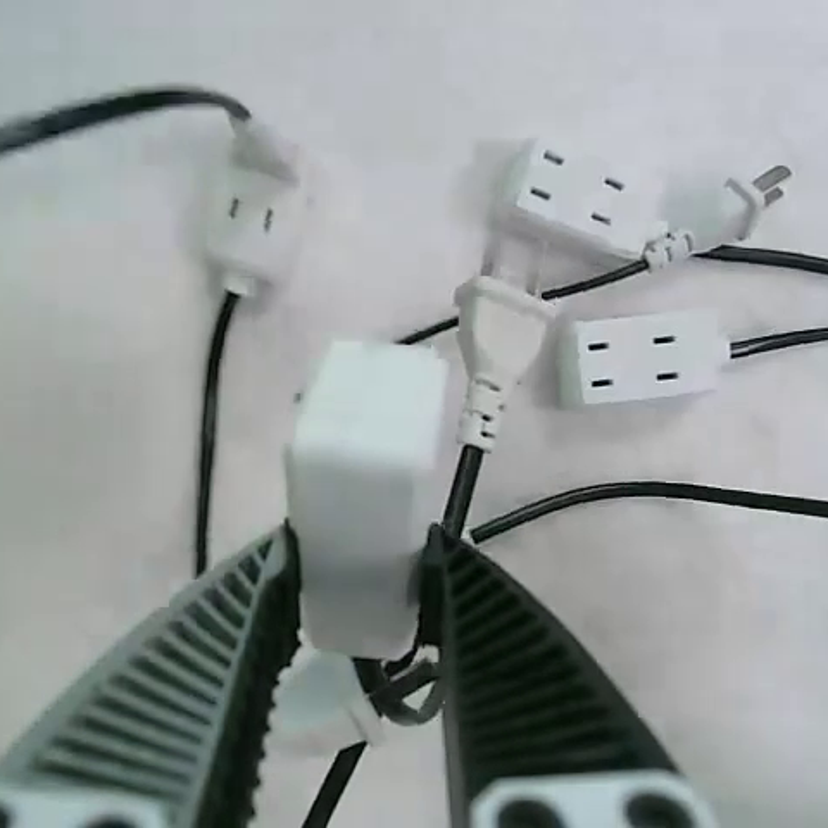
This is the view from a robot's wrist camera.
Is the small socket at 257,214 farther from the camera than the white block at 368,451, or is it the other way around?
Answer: the small socket
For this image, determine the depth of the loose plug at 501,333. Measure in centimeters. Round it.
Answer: 20 centimeters
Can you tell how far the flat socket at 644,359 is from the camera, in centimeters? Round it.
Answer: 26 centimeters
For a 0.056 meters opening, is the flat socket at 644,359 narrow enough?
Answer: yes
